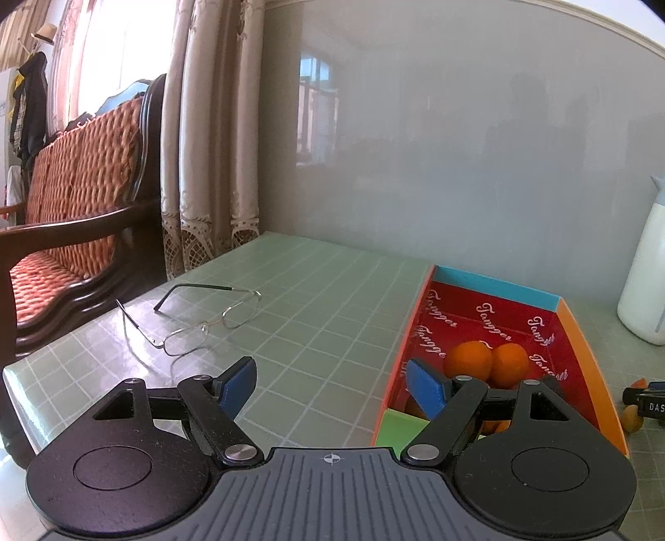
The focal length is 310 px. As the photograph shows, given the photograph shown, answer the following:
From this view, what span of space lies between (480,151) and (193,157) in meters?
0.52

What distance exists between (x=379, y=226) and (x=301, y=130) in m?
0.25

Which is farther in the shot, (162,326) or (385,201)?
(385,201)

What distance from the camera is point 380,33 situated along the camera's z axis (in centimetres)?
42.9

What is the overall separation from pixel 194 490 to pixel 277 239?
56.1cm

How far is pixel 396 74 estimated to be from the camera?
454 millimetres

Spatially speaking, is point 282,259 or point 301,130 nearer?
point 282,259

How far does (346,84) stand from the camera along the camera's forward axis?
496 mm

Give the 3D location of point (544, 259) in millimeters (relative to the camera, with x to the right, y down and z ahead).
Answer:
(374, -51, 459)

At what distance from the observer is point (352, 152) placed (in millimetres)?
543

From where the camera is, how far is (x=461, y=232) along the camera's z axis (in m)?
0.51

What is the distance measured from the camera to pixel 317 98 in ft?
1.73

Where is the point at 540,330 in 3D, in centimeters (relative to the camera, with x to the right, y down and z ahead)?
(25.4, 5.2, 31.9)

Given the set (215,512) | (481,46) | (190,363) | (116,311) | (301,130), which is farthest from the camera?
(301,130)

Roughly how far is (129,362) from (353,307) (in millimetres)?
253

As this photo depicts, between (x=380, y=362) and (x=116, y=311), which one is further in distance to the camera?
(x=116, y=311)

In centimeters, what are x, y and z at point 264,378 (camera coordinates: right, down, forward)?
(-5.7, 7.5, 24.7)

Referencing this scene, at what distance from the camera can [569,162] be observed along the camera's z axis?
15.06 inches

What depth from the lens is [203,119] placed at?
0.49 metres

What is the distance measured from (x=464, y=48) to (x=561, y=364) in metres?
0.51

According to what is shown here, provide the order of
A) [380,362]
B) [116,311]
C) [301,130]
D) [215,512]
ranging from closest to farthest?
[215,512] < [380,362] < [116,311] < [301,130]

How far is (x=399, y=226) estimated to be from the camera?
55.8cm

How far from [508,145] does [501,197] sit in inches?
3.63
